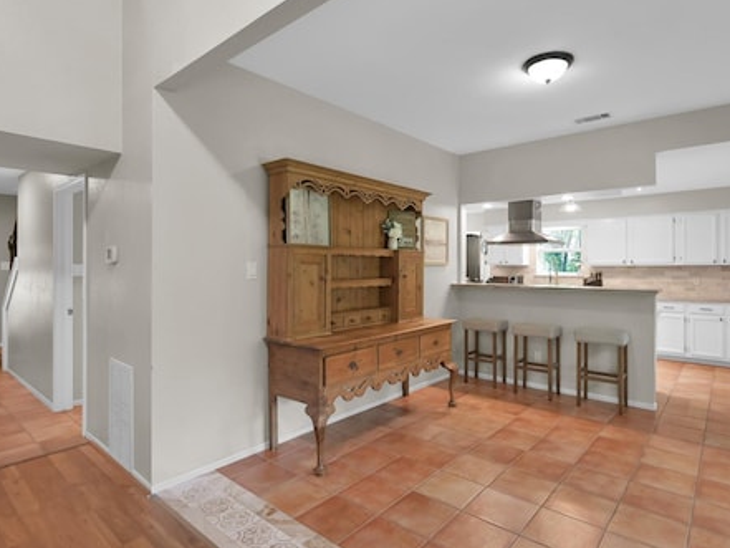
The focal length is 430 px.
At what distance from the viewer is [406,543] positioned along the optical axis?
2128 millimetres

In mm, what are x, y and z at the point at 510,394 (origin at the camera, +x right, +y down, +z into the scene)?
(1505, 1237, 4423)

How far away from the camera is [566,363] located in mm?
4485

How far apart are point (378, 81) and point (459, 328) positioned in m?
3.09

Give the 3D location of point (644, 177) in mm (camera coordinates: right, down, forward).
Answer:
(2655, -911, 3997)

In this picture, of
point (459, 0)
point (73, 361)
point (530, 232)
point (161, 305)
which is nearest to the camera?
point (459, 0)

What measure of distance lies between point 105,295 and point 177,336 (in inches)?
33.0

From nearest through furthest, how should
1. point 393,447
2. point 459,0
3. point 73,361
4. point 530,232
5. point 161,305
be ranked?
point 459,0
point 161,305
point 393,447
point 73,361
point 530,232

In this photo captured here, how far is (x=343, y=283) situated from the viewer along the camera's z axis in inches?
141

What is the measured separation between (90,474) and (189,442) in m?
0.73

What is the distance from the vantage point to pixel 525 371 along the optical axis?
15.0ft

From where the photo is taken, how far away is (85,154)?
2931 millimetres

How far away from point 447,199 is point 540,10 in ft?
9.43

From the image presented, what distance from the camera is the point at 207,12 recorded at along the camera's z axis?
83.4 inches

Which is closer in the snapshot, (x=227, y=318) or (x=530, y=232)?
(x=227, y=318)

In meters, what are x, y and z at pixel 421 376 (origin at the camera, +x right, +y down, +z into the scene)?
(0.63, 1.12, 4.74)

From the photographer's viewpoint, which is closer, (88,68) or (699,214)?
(88,68)

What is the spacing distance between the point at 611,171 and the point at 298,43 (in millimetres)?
3232

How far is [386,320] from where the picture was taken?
4026mm

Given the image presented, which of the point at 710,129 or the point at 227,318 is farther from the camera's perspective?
the point at 710,129

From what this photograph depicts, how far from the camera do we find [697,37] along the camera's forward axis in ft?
8.30

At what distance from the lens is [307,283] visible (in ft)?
10.6

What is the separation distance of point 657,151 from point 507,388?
275cm
